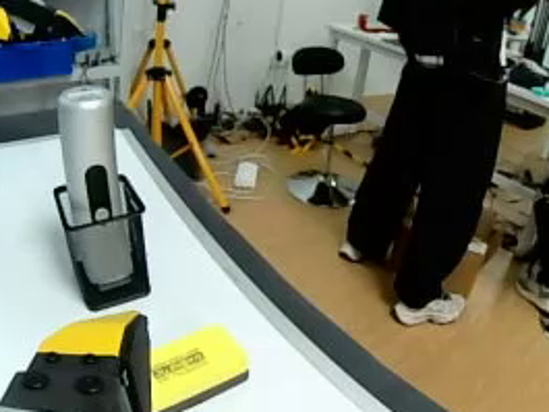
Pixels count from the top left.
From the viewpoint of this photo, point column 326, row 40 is 3.21 m away.
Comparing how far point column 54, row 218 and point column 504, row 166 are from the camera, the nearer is point column 54, row 218.
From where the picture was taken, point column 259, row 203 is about 2.10 m away.
